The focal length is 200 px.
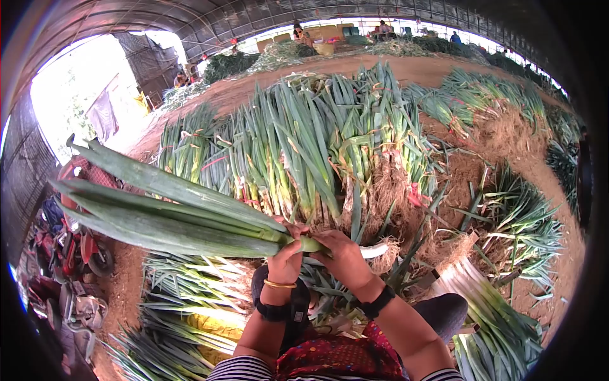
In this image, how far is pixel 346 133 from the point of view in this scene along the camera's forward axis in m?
0.888

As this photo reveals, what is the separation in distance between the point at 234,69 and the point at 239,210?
6.151 m

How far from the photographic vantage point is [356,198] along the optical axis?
0.783 metres

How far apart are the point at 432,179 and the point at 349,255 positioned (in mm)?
1062

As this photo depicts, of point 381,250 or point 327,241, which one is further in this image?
point 381,250

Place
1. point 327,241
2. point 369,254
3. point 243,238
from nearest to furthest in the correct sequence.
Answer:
point 243,238
point 327,241
point 369,254

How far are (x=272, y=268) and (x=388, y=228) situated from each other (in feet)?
2.113

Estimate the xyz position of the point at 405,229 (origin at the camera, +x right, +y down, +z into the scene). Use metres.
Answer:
(0.471, 0.188, 0.733)

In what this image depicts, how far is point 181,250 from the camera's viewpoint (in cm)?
25.2

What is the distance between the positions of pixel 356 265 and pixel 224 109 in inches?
129.33

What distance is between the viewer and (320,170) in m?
0.900

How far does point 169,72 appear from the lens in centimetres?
561.4

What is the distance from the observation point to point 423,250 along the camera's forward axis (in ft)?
2.674

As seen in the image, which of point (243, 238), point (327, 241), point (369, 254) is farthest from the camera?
point (369, 254)

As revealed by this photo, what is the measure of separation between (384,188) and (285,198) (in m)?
0.461

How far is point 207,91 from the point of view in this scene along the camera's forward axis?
15.145ft

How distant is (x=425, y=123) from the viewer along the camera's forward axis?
1.520 m

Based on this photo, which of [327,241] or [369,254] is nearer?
[327,241]

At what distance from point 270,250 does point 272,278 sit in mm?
66

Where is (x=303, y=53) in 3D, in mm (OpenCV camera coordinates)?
(205, -4080, 5035)

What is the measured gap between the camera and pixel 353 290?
11.80 inches

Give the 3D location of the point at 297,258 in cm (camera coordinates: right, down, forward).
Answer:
(0.1, 14.5, 37.0)
